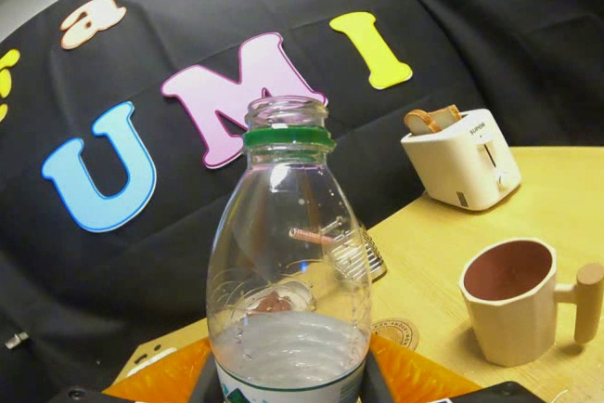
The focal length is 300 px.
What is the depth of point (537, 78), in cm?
60.9
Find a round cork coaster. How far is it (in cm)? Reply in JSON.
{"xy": [397, 330], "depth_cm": 31.3}
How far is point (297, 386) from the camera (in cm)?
8.6
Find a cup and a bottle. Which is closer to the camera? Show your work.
Cup: pixel (505, 322), depth: about 16.3 cm
Bottle: pixel (290, 274), depth: about 9.2 cm
Depths: 9.2 < 16.3
Closer to the camera: bottle
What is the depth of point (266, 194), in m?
0.097
